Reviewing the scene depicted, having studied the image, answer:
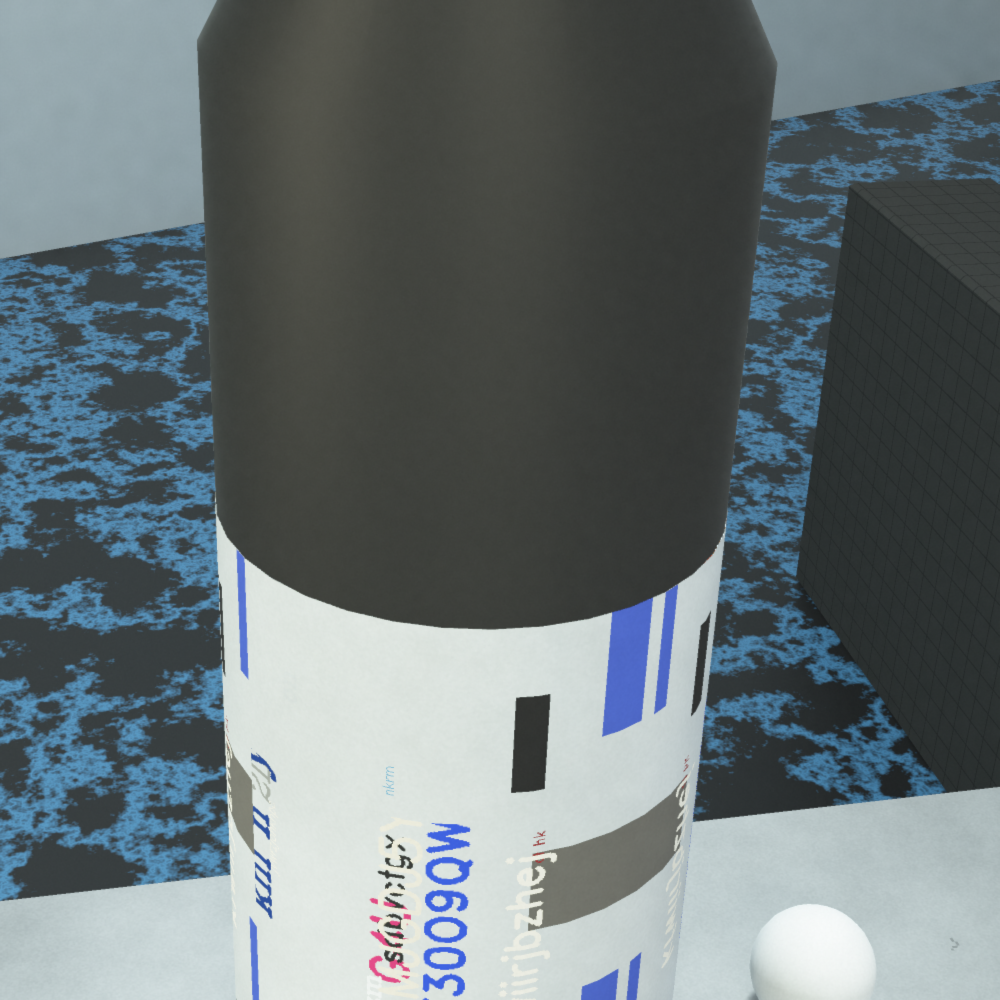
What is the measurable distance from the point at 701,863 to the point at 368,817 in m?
0.192

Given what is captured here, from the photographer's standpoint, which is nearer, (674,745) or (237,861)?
(674,745)

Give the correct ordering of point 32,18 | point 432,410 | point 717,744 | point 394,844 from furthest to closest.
point 32,18
point 717,744
point 394,844
point 432,410

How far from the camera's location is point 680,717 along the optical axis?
0.306 meters

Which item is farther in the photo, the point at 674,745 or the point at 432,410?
the point at 674,745

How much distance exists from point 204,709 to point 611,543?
1.650 meters

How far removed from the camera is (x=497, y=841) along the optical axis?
295 millimetres

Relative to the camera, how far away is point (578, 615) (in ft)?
0.912

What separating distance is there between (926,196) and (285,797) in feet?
5.563

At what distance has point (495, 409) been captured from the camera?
25.8 cm

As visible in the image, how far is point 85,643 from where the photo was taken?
1.978 m

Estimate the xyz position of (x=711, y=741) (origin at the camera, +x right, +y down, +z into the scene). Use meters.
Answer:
(0.218, 0.248, 1.864)

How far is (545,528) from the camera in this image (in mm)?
268

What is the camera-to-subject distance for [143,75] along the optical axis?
296.8cm

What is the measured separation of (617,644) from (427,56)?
97mm

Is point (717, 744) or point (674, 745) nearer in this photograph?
point (674, 745)

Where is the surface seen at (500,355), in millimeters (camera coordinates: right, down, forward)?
(0, -20, 254)

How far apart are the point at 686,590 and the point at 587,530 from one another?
1.13 inches

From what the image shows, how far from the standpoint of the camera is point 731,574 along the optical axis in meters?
2.161

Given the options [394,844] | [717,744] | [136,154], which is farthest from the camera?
[136,154]

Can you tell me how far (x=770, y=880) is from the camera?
463 mm

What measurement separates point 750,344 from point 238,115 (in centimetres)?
255.7

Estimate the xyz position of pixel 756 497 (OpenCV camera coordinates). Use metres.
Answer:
(0.331, -0.003, 2.335)
